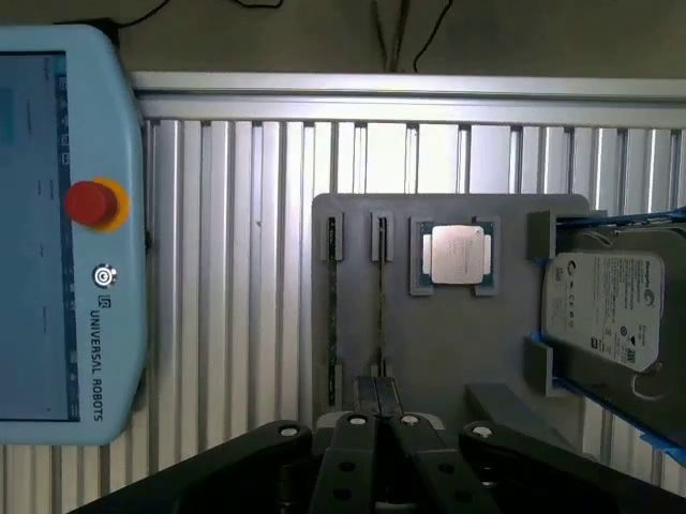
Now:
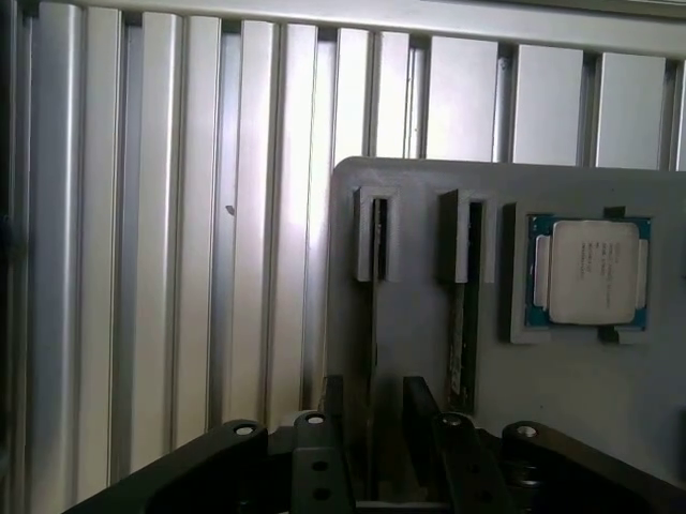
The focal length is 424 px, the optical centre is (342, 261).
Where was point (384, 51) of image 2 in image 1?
[340, 133]
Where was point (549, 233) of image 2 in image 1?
[430, 233]
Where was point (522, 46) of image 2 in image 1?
[421, 124]
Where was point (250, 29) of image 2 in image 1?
[266, 126]
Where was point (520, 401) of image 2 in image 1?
[422, 329]
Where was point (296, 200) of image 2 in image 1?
[293, 218]
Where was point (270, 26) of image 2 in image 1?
[277, 123]
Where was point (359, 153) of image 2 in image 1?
[327, 190]
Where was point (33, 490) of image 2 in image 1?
[161, 375]
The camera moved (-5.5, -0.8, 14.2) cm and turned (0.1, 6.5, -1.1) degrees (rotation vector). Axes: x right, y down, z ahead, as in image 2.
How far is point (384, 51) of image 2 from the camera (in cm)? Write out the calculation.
Match in image 1: (340, 133)
Lens distortion: small
Without the rotation = (340, 133) rotated by (-0.1, -6.5, 1.1) degrees = (294, 132)
Disparity in x = 294 - 384 = -90 px
Pixels from centre = 294 - 342 = -48 px
Depth = (focal length · move right - pixels from centre · move ahead) / disparity = (424 · (-5.5) - (-48) · 14.2) / (-90) = (-2332 - (-681.6)) / (-90) = -1650.4 / (-90) = 18.3 cm
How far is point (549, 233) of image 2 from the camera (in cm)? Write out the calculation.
Match in image 1: (430, 233)
Lens distortion: small
Without the rotation = (430, 233) rotated by (-0.1, -6.5, 1.1) degrees = (381, 235)
Disparity in x = 381 - 549 = -168 px
Pixels from centre = 381 - 342 = 39 px
Depth = (focal length · move right - pixels from centre · move ahead) / disparity = (424 · (-5.5) - 39 · 14.2) / (-168) = (-2332 - 553.8) / (-168) = -2885.8 / (-168) = 17.2 cm
